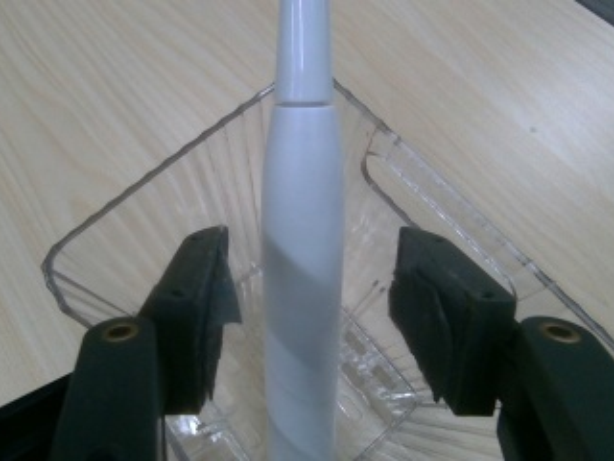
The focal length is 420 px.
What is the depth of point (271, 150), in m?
0.087
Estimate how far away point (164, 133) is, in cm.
24.8
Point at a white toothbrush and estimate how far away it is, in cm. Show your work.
Location: (304, 208)
Opposite edges: (263, 230), (342, 230)
Apparent size = 342 - 263 = 79 px
Actual size ≈ 1.7 cm
Distance = focal length × actual size / apparent size = 420 × 1.7 / 79 = 9.0 cm
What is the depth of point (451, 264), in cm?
8.2
